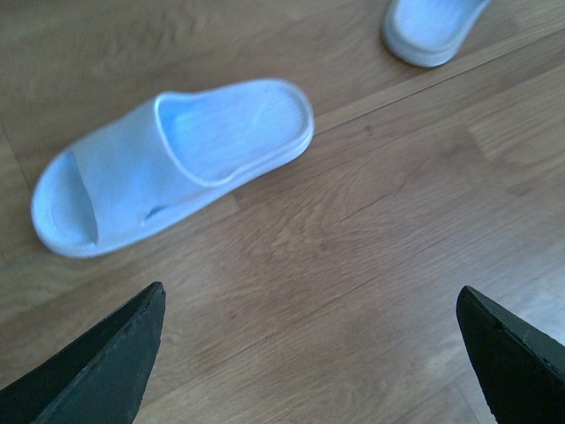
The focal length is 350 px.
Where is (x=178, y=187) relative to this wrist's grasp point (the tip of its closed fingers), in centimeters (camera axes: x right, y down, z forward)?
(-8.8, -4.5, 17.2)

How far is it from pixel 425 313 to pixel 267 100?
240 millimetres

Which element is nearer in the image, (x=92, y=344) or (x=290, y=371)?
(x=92, y=344)

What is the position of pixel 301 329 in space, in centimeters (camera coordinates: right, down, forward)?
(1.6, 9.5, 29.4)

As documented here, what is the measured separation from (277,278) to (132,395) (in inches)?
8.75

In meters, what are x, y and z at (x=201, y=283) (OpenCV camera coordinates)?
(-0.068, 0.056, 0.293)

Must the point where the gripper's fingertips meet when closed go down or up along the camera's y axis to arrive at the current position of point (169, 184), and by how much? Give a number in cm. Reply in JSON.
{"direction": "up", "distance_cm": 4.7}

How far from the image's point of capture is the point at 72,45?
334 millimetres

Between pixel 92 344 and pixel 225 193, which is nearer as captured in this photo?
pixel 92 344

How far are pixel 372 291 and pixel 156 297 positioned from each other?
251mm

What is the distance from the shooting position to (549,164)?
0.366 meters

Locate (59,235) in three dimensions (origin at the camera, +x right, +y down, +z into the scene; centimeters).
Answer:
(-17.5, 1.5, 27.3)

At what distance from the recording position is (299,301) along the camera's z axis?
299 millimetres

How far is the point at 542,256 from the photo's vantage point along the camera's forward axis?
1.127 ft

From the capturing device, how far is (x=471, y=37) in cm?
39.5

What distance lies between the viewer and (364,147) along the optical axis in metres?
0.342

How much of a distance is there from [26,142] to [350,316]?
0.320 meters

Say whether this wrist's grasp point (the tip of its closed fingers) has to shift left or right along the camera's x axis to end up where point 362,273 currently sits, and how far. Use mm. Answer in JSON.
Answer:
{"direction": "right", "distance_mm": 63}

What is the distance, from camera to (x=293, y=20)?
368 millimetres

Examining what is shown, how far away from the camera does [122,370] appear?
0.251 feet

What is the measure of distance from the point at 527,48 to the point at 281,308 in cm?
40.4

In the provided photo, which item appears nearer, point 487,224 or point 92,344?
point 92,344

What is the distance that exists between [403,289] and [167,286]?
20.6cm

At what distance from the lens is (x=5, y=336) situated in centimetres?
26.4

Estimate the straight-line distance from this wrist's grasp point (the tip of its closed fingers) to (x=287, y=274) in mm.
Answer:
205
